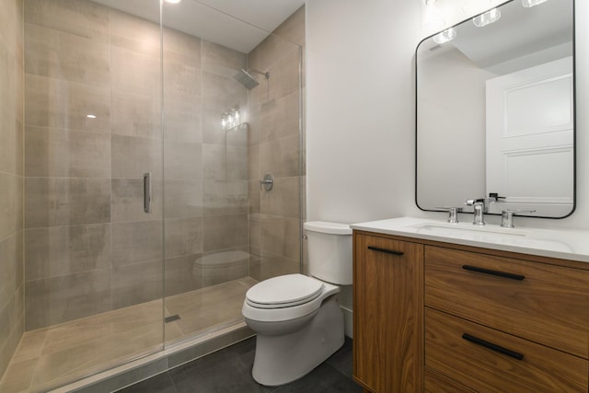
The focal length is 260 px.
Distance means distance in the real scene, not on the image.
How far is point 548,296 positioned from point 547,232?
1.45 feet

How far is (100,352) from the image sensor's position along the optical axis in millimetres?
1617

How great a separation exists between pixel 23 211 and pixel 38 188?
7.0 inches

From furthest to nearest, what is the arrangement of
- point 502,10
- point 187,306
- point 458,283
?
point 187,306, point 502,10, point 458,283

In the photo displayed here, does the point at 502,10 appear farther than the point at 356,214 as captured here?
No

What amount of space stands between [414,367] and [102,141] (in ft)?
8.43

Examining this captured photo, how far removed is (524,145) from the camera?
1.14 metres

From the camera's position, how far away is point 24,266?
6.06ft

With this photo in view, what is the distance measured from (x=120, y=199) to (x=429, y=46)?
2.49 m

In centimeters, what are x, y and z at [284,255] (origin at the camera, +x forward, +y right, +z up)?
(229, -8, -51)

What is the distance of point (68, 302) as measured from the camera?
201 cm

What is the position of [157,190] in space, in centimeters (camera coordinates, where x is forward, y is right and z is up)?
(212, -110, 4)

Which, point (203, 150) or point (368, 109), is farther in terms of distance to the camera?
point (203, 150)

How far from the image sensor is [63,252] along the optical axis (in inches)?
78.7

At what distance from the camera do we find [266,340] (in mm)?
1442

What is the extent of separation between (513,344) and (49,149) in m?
2.82

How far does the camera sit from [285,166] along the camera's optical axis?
2.29 m

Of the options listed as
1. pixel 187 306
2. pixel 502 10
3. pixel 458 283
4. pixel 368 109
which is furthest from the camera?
pixel 187 306

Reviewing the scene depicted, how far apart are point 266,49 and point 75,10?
1468 mm

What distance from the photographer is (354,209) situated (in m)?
1.84

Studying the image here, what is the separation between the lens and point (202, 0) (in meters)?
2.10

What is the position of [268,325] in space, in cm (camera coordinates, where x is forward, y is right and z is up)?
(134, -13, -65)
